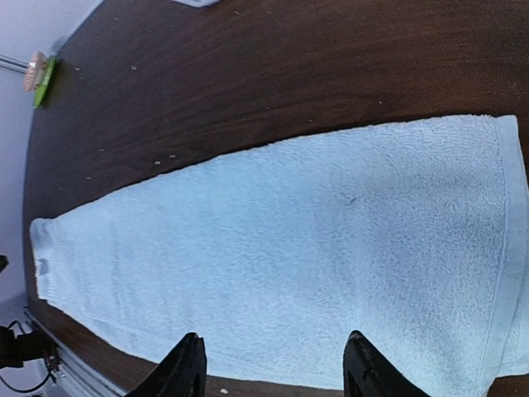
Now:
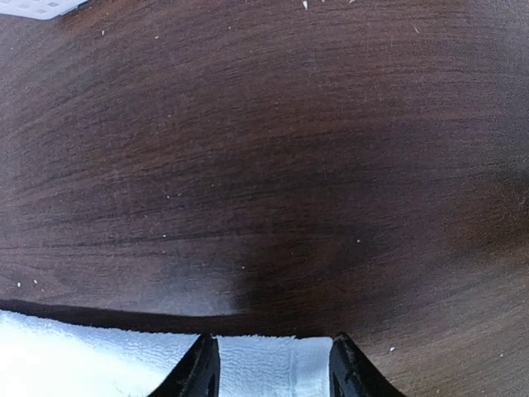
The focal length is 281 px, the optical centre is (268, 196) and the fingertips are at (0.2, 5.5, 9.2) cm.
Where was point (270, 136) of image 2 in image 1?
[329, 51]
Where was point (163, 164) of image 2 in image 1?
[271, 71]
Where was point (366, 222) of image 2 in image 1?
[384, 92]
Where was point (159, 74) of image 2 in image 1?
[271, 29]
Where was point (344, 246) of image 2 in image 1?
[371, 105]
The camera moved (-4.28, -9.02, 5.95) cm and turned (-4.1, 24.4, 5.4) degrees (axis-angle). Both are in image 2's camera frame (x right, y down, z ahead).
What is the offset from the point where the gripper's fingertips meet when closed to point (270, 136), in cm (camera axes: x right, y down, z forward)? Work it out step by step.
Same point in image 1: (329, 51)
Lens distortion: too large to triangulate
Depth ≈ 10.9 cm
Right of the camera = (x − centre x) × depth ÷ focal length = (270 − 268) × 10.9 ÷ 281 = 0.1 cm
Down from the camera = (y − centre y) × depth ÷ focal length = (136 − 196) × 10.9 ÷ 281 = -2.3 cm
Offset = (right, down, depth) − fingertips = (0.1, -2.3, 10.9) − (0.2, 5.5, 9.2) = (-0.1, -7.8, 1.7) cm
Between the fingers? no
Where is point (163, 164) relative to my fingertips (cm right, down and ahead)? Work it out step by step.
Same point in image 1: (271, 71)
Lens distortion: too large to triangulate
Depth ≈ 11.3 cm
Right of the camera ≈ -4.5 cm
Down from the camera ≈ -1.4 cm
Offset = (right, down, depth) − fingertips = (-4.5, -1.4, 11.3) − (0.2, 5.5, 9.2) = (-4.7, -6.9, 2.1) cm
Between the fingers? no
